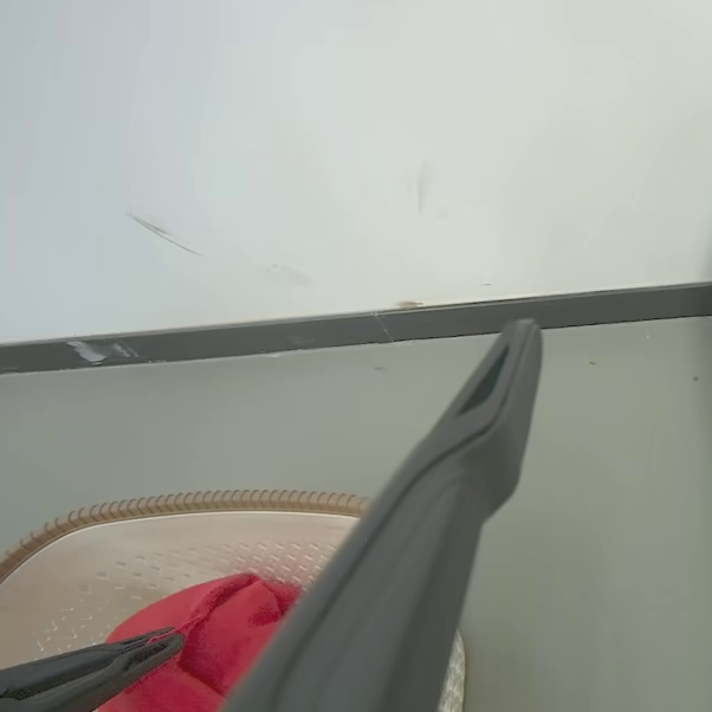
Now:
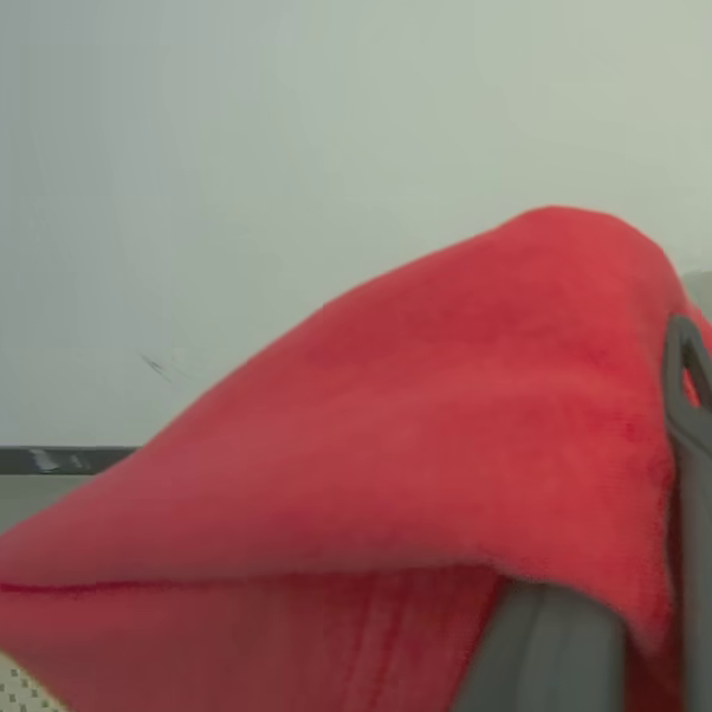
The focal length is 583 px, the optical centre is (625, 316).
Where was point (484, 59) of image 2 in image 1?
out of view
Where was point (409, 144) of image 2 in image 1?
out of view
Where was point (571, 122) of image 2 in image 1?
out of view
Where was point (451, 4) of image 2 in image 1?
out of view
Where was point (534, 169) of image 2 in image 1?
out of view
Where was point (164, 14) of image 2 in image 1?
out of view
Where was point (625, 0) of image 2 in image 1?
out of view
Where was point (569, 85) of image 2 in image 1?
out of view
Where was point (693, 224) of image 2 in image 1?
out of view
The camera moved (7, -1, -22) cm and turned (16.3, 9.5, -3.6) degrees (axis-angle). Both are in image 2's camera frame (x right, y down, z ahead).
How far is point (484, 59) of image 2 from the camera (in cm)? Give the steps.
Match in image 1: out of view, so can't triangulate
Estimated depth ≈ 53.5 cm
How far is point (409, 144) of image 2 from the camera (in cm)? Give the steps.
Match in image 1: out of view, so can't triangulate
Estimated depth ≈ 57.2 cm
